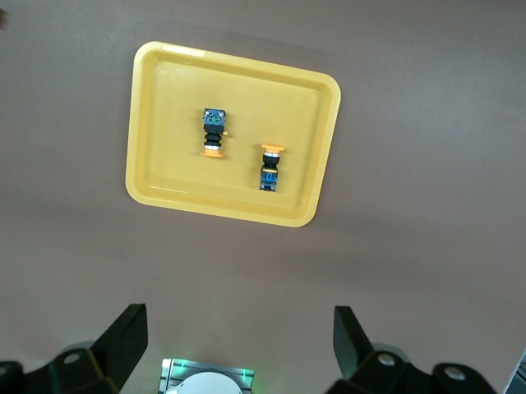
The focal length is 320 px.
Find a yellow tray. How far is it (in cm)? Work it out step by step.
Position in the image: (276, 104)
Endpoints: (130, 119), (327, 154)
Apparent size = sqrt((327 - 130)^2 + (154 - 119)^2) = 200 px
True size: about 33.2 cm
Depth = focal length * true size / apparent size = 320 * 33.2 / 200 = 53.1 cm
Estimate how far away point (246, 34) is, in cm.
51.4
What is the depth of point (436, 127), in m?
0.563
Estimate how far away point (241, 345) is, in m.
0.667
